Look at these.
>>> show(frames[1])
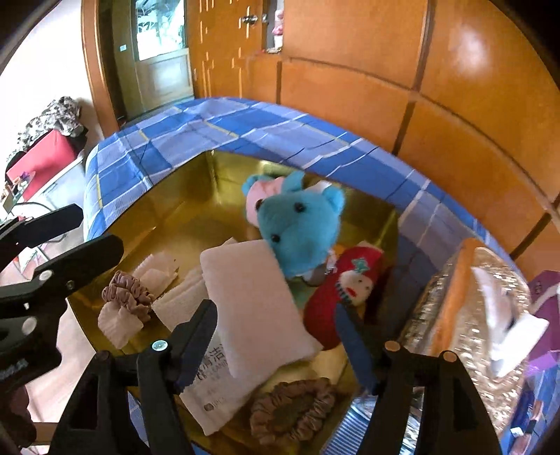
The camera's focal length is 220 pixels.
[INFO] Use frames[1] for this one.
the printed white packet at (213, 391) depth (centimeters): 12.1
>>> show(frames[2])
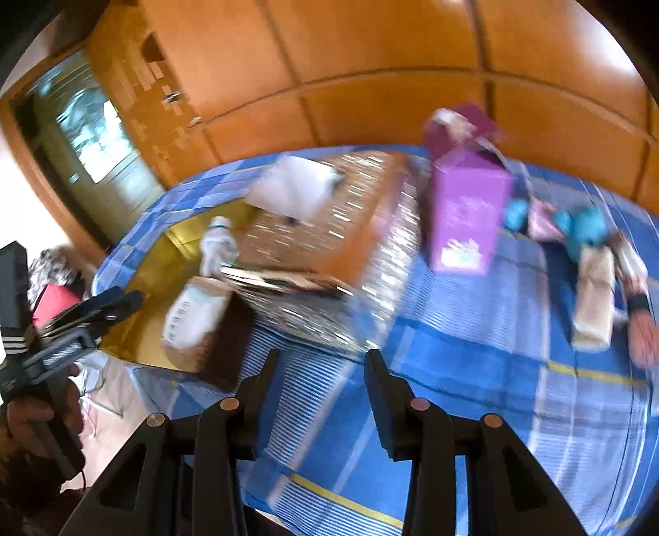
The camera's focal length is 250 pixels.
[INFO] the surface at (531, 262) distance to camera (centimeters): 20.9
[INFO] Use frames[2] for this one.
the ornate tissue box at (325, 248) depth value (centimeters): 14.8
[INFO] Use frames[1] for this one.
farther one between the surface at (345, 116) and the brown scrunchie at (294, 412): surface at (345, 116)
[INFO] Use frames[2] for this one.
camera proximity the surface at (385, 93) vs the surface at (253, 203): surface at (253, 203)
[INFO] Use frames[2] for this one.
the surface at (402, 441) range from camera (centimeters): 6.3
